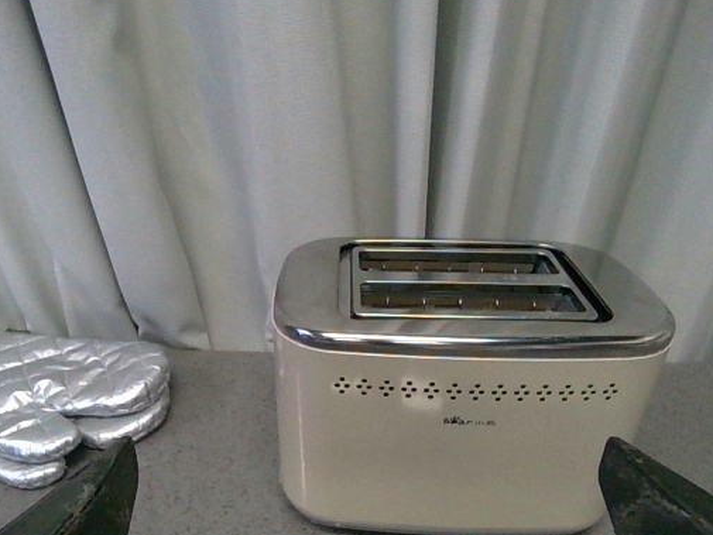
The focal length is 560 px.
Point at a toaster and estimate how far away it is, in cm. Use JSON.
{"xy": [459, 379], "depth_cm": 32.6}
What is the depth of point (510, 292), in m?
0.37
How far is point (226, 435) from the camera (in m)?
0.51
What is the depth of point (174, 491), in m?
0.46
